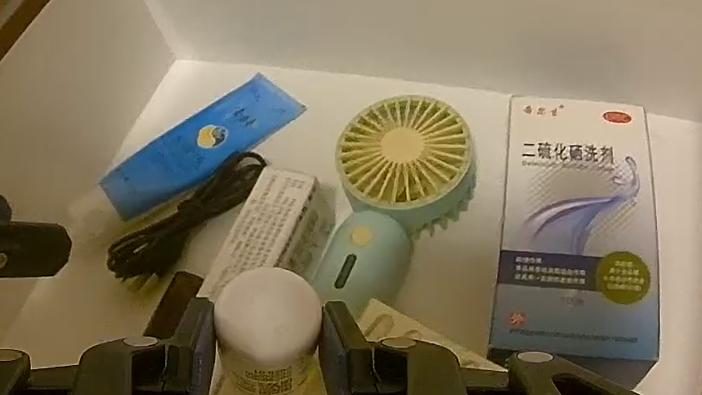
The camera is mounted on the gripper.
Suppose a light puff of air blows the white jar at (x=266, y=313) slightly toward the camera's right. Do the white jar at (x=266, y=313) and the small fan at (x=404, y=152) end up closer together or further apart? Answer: Closer together.
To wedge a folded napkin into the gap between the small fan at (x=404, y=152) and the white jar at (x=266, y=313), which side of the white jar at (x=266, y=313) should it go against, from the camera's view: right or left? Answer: Right.
